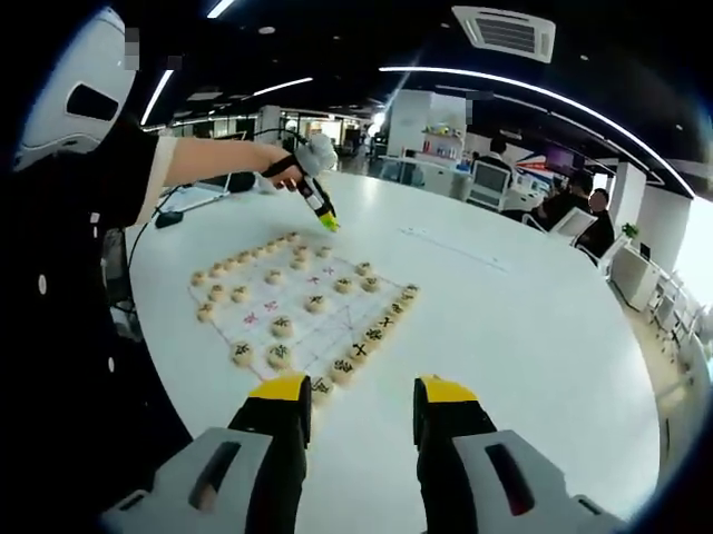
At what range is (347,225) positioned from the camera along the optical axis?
57.8cm

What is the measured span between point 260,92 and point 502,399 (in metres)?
6.622

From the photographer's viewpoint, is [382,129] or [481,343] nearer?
[481,343]

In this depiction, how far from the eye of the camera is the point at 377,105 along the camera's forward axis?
4.676 m

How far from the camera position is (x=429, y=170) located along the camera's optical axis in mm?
3104

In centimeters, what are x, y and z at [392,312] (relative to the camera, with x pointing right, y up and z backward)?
(4.0, -5.7, -30.3)

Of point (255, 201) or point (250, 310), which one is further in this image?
point (255, 201)

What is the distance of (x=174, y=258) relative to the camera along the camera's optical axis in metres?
0.371

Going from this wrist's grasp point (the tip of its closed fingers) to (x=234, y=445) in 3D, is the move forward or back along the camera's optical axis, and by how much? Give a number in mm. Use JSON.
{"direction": "back", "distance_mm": 81}

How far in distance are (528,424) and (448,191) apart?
129.71 inches

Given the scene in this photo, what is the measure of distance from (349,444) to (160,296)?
1.152 feet

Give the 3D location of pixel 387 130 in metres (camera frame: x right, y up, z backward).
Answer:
(0.598, 3.261, -4.857)

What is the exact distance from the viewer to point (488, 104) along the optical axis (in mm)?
3809

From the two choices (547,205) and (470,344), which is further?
(547,205)

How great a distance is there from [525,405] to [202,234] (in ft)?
2.260

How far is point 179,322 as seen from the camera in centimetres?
24.4

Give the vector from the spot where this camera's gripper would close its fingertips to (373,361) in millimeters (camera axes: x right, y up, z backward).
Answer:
(2, -47, -119)

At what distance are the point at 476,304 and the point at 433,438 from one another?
1.080 feet

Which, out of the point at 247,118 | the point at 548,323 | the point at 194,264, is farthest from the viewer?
the point at 247,118

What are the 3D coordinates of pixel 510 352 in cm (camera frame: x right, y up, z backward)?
(20.4, -11.5, -26.1)

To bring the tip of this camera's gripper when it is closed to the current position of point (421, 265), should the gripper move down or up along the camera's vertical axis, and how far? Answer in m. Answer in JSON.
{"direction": "up", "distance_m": 0.062}

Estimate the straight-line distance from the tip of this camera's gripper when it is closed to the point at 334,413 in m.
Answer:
0.105

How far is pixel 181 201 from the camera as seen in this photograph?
0.669 m

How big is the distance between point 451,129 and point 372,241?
12.785 feet

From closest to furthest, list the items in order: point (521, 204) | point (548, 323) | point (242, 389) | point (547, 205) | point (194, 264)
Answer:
1. point (242, 389)
2. point (548, 323)
3. point (194, 264)
4. point (547, 205)
5. point (521, 204)

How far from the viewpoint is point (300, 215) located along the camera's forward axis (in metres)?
0.616

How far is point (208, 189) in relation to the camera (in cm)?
79.0
